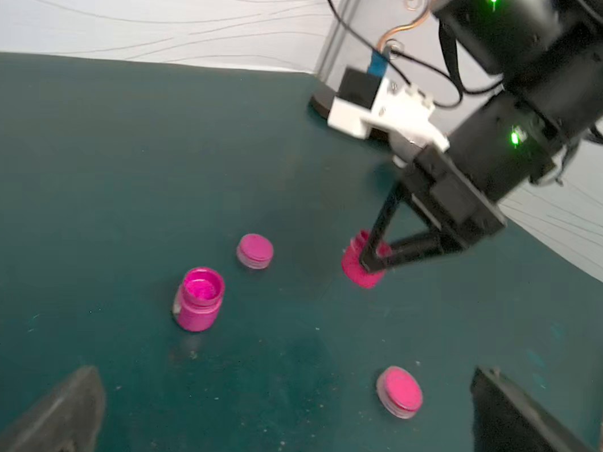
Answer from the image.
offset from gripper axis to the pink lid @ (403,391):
8.9 cm right, then 18.6 cm down
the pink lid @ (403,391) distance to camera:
29.6 cm
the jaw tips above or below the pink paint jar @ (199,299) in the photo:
below
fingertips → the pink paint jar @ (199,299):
20.1 cm
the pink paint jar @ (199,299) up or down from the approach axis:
down
